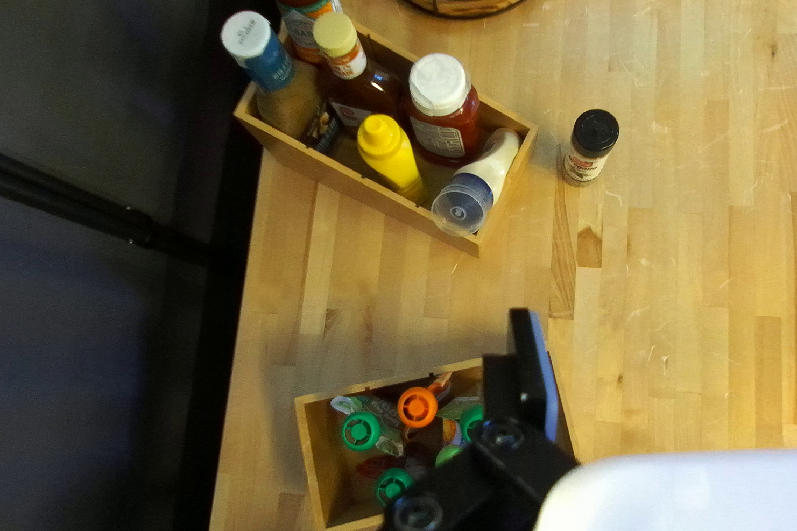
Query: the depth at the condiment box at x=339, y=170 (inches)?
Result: 22.5 in.
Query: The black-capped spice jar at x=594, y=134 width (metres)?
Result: 0.040 m.
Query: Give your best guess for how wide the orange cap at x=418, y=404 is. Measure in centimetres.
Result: 3.2 cm.
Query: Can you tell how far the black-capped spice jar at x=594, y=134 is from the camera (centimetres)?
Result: 55.5 cm.
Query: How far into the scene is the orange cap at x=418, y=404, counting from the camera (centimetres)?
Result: 45.8 cm.
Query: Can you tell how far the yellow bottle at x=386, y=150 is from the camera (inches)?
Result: 20.6 in.
